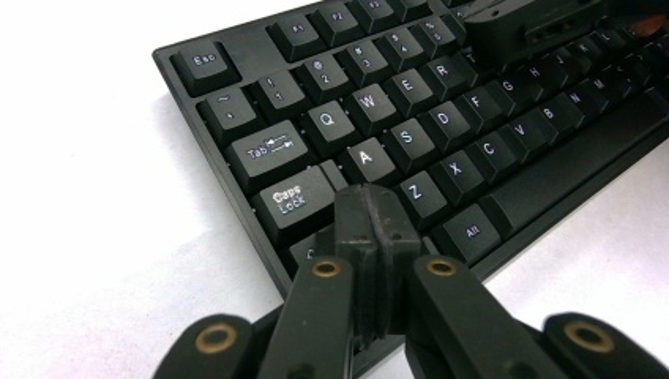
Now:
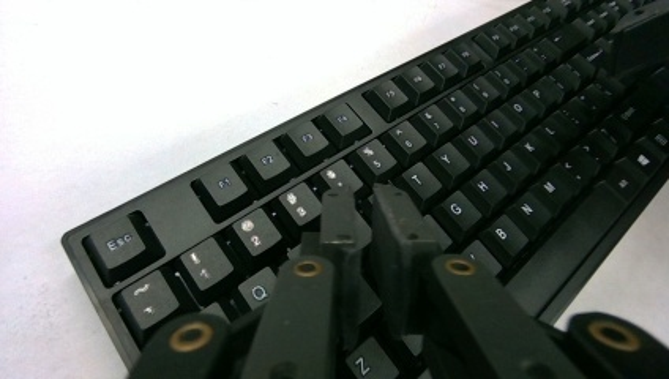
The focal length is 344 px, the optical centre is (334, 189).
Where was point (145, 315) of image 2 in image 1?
[226, 118]
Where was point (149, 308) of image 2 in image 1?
[229, 114]
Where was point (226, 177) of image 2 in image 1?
[300, 24]
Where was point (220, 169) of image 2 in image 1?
[293, 17]
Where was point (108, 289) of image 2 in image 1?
[192, 98]
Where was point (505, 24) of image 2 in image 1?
out of view
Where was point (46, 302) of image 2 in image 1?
[131, 117]
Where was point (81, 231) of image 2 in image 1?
[169, 49]
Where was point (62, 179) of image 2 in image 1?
[142, 22]
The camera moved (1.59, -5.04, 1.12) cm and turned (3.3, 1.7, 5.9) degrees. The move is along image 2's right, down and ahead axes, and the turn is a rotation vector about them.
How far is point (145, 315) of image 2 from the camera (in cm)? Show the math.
Same point in image 1: (226, 118)
Lens distortion: small
Without the rotation = (226, 118) rotated by (-3.3, -1.7, -5.9) degrees = (210, 150)
Parallax in y = 150 - 315 = -165 px
Pixels from centre = 150 - 189 = -39 px
Depth = (focal length * move down - pixels from centre * move ahead) / parallax = (344 * (-5.04) - (-39) * 1.12) / (-165) = (-1733.76 - (-43.68)) / (-165) = -1690.08 / (-165) = 10.2 cm
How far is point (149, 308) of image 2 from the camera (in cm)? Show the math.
Same point in image 1: (229, 114)
Lens distortion: small
Without the rotation = (229, 114) rotated by (-3.3, -1.7, -5.9) degrees = (213, 146)
Parallax in y = 146 - 308 = -162 px
Pixels from centre = 146 - 189 = -43 px
Depth = (focal length * move down - pixels from centre * move ahead) / parallax = (344 * (-5.04) - (-43) * 1.12) / (-162) = (-1733.76 - (-48.16)) / (-162) = -1685.6 / (-162) = 10.4 cm
